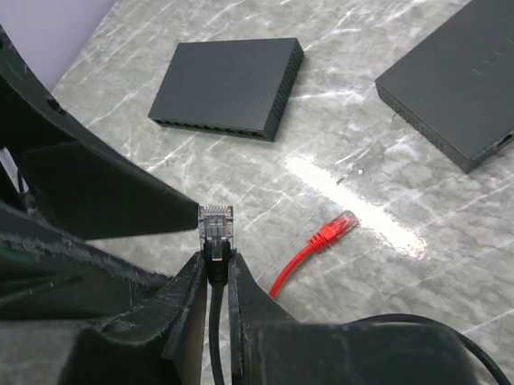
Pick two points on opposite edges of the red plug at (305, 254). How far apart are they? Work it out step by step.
Real size ≈ 8.7 cm
Opposite edges: (273, 284), (352, 213)
Size in pixels = √((352 - 273)² + (284 - 213)²) = 106 px
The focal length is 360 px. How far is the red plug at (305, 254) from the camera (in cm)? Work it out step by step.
Distance = focal length × real size / size in pixels = 360 × 8.7 / 106 = 29.5 cm
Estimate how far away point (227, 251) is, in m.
0.13
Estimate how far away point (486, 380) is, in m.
0.22
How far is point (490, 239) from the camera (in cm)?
24.1
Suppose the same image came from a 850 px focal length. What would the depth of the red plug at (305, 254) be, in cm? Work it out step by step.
Distance = focal length × real size / size in pixels = 850 × 8.7 / 106 = 69.8 cm
